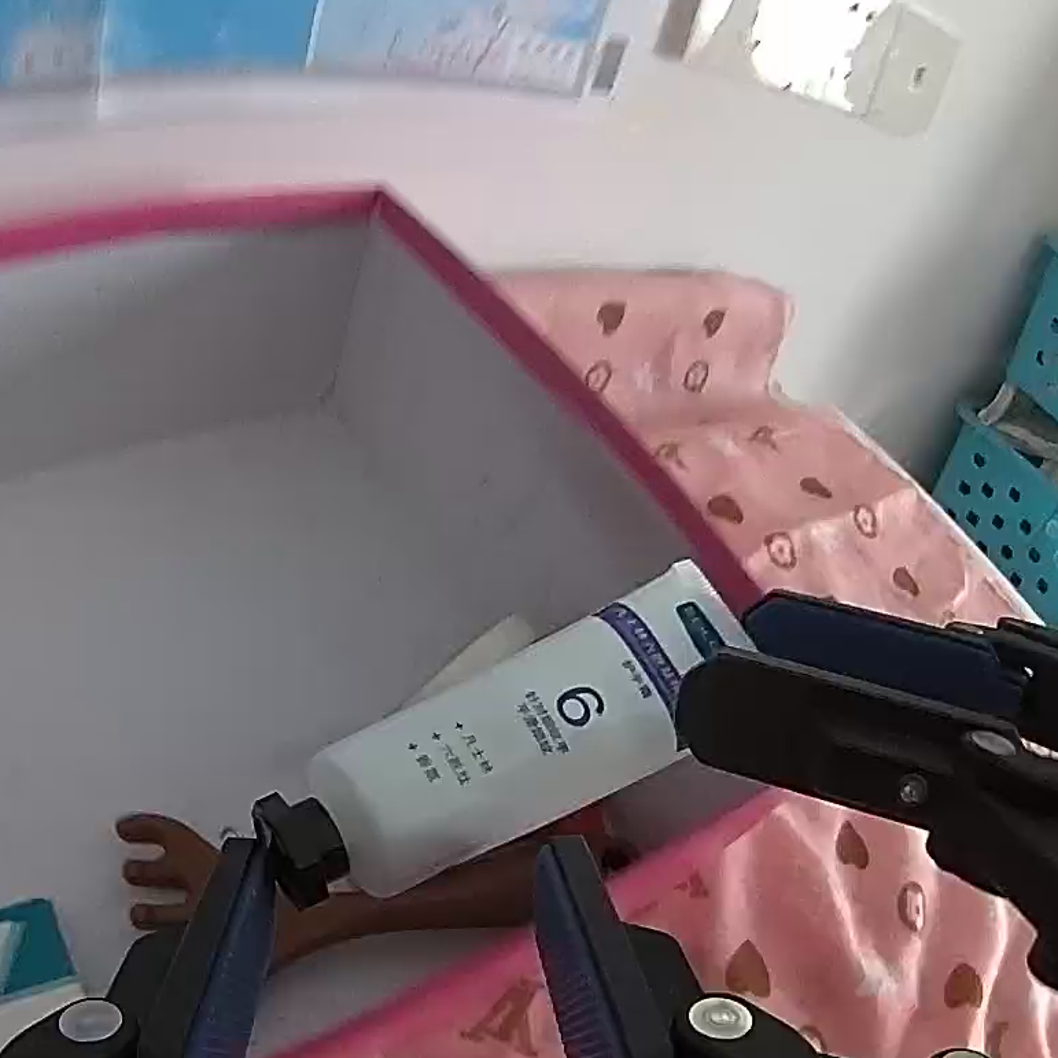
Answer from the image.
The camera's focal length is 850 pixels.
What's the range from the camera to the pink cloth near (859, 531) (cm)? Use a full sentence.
The distance between the lens and the pink cloth near (859, 531) is 39.3cm.
